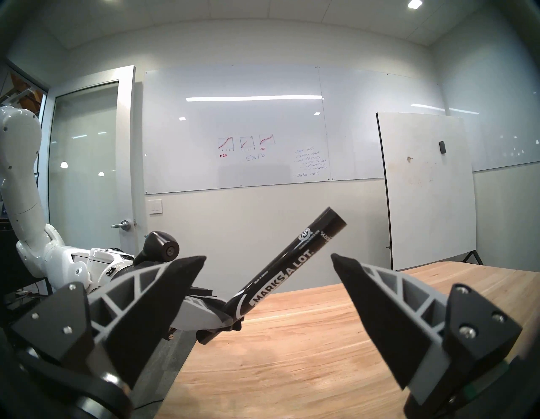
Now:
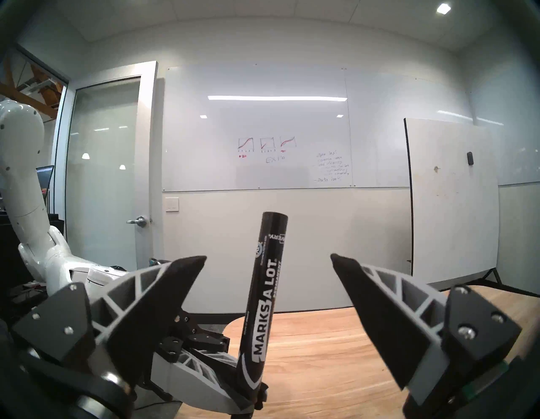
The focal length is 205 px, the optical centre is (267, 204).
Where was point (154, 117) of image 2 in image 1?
[133, 120]
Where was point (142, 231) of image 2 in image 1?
[127, 235]
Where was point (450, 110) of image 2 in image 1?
[423, 102]
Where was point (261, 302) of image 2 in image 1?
moved
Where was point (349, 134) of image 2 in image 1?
[325, 130]
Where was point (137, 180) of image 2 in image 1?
[119, 185]
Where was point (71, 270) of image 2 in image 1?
[72, 255]
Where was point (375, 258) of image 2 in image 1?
[357, 247]
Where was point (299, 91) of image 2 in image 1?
[275, 91]
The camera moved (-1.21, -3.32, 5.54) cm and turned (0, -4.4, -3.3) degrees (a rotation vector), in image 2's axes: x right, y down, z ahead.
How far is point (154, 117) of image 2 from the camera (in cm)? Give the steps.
Match in image 1: (133, 120)
Lens distortion: too large to triangulate
Depth ≈ 182.8 cm
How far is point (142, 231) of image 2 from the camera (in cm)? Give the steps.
Match in image 1: (127, 235)
Lens distortion: too large to triangulate
Depth ≈ 170.3 cm
